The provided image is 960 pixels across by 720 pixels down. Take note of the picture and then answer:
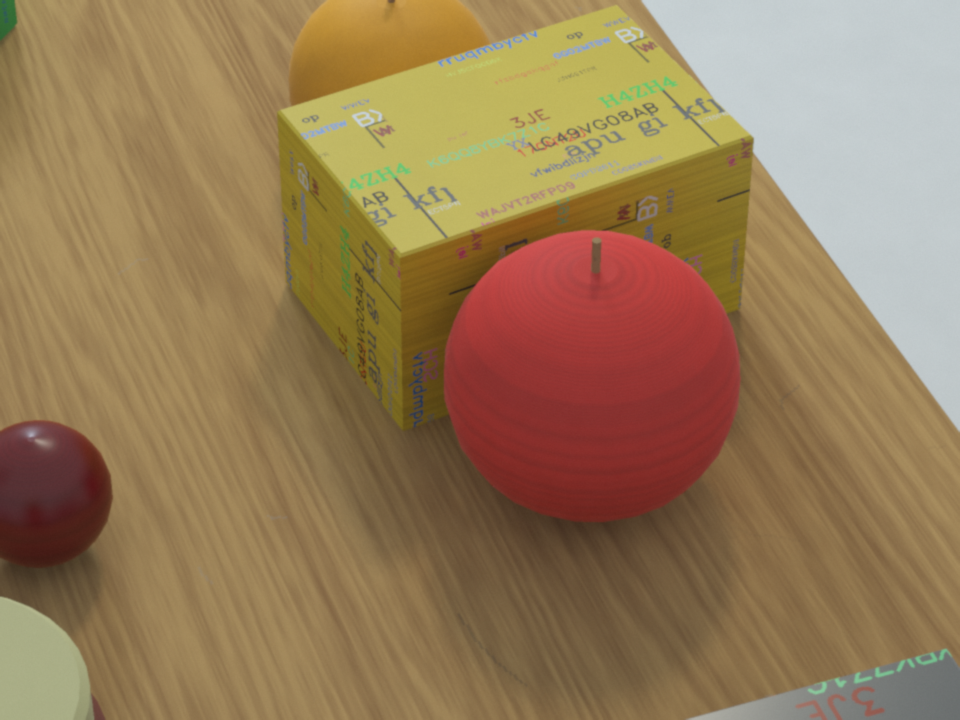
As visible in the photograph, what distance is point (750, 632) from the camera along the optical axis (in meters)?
0.79

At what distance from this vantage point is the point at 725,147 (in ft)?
2.75

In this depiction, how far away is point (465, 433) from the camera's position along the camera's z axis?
0.79 metres

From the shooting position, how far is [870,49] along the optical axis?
7.860 ft

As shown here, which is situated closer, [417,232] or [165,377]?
[417,232]

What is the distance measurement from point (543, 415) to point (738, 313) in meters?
0.13

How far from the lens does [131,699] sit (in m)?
0.77

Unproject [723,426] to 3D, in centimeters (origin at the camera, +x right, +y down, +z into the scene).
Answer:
(6.5, 1.8, 79.1)

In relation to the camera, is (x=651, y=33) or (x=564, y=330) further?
(x=651, y=33)

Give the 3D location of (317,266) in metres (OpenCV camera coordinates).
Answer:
(-0.048, -0.027, 0.864)

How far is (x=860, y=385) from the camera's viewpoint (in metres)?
0.86

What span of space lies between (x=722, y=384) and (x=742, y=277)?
0.10 metres

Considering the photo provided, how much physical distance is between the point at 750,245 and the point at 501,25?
14.1 centimetres

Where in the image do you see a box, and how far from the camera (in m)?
[498,185], 0.825 m

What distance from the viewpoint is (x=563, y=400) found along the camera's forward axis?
76.7 cm

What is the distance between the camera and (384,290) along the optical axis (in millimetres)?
820

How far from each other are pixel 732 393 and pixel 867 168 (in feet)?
4.95

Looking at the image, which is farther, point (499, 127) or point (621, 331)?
point (499, 127)
